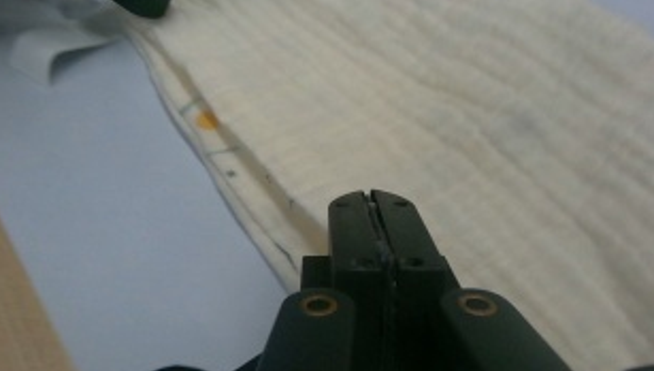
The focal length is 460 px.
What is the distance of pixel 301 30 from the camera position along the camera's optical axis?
0.642 feet

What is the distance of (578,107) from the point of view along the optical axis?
0.161 meters

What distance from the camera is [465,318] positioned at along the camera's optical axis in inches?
2.69

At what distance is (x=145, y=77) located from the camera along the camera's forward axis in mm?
188

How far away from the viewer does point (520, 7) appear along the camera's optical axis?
0.193 metres

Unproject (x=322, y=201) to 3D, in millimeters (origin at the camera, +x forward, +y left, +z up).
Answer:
(137, 1, -5)

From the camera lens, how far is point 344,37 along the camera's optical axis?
19.1 cm

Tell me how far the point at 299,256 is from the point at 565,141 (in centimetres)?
9.6

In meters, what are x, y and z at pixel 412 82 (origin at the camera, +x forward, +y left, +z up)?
(0.174, -0.032, 0.038)

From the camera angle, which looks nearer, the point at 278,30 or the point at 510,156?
the point at 510,156

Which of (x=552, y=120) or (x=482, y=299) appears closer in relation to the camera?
(x=482, y=299)

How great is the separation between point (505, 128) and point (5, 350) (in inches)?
6.68

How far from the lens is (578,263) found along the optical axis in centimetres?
12.8

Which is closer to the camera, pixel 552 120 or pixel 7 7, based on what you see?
pixel 552 120

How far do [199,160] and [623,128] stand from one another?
144 millimetres

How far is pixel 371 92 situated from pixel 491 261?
0.251 feet

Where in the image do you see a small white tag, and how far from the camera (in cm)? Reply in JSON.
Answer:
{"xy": [45, 52], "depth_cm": 20.1}

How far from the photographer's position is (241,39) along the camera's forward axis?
0.197 m
